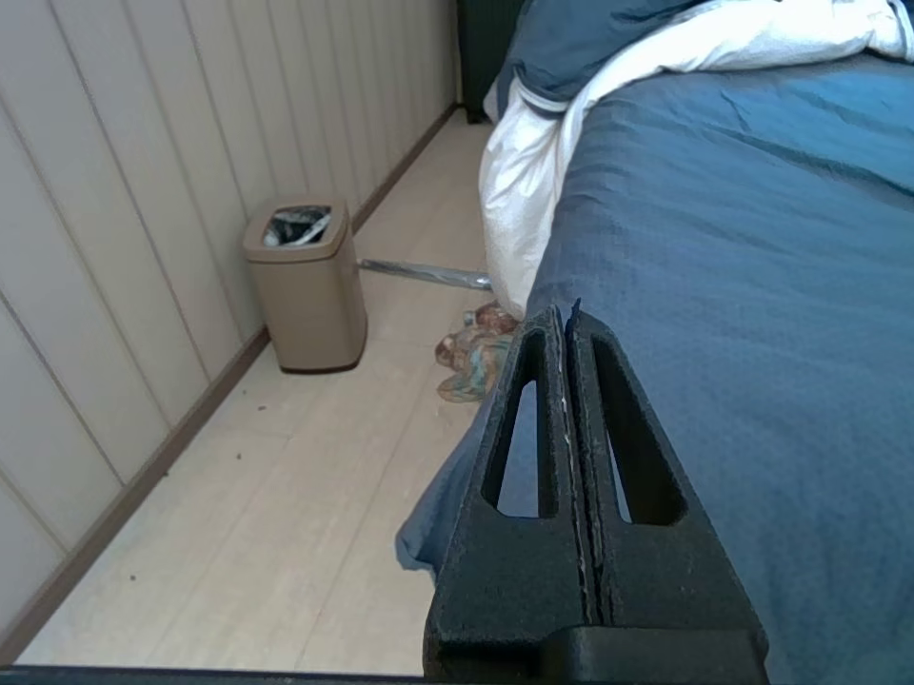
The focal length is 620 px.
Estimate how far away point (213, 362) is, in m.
0.997
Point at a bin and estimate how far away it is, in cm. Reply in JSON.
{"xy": [306, 274], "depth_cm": 96.6}
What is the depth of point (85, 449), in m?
0.787
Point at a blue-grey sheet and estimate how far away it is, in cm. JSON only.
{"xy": [831, 222], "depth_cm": 50.8}
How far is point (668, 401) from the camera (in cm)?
36.0
